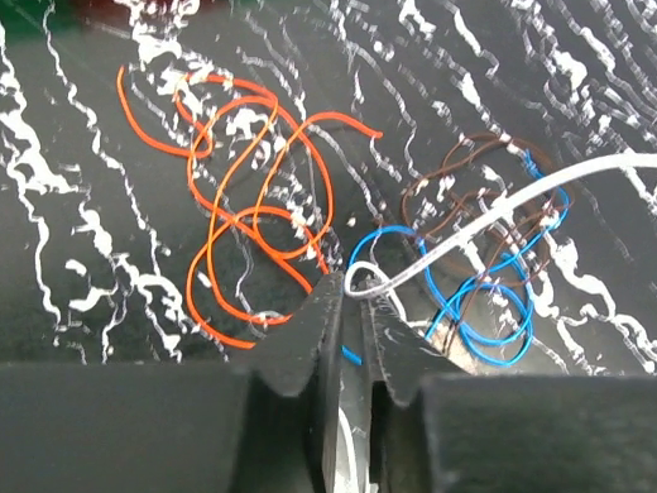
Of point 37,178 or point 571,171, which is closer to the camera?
point 37,178

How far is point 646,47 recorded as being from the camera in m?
0.485

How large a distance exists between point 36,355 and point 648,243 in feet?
1.430

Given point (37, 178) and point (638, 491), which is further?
point (37, 178)

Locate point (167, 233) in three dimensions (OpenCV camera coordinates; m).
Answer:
(-0.096, -0.008, 0.301)

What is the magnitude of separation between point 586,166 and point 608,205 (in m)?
0.038

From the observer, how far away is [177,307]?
0.941 feet

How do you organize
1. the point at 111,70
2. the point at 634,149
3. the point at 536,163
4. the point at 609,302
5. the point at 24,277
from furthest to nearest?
the point at 634,149, the point at 536,163, the point at 609,302, the point at 111,70, the point at 24,277

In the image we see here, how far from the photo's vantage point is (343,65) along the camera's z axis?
14.97 inches

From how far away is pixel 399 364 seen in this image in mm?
87

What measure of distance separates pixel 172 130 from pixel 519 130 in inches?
10.72

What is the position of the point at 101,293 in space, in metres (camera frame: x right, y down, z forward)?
(-0.125, 0.026, 0.281)

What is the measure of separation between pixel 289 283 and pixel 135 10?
22.9 cm

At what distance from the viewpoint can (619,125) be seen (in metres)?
0.431

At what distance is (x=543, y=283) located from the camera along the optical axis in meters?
0.349

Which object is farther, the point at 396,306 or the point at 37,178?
the point at 37,178

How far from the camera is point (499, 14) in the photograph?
448 mm

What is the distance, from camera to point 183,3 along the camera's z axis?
367mm

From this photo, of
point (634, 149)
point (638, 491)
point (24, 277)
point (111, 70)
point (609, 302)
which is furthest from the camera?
point (634, 149)

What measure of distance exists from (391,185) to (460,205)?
54 mm

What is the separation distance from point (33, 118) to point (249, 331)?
0.187 meters

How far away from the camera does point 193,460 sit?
0.117 ft

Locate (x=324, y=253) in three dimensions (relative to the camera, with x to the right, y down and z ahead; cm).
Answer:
(-0.2, 0.4, 31.9)
